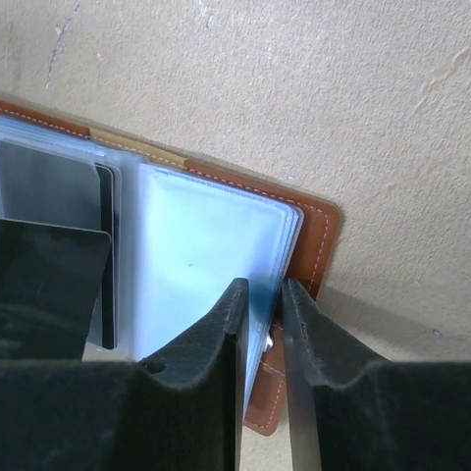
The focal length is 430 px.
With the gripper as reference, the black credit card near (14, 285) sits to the left.
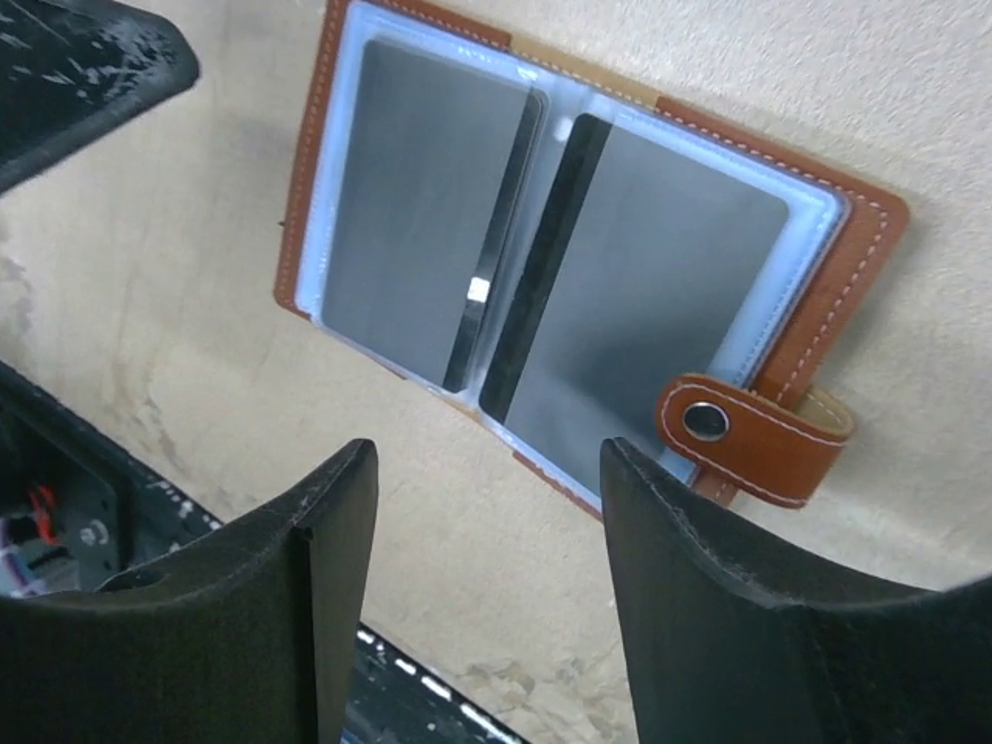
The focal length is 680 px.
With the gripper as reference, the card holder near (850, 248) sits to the right.
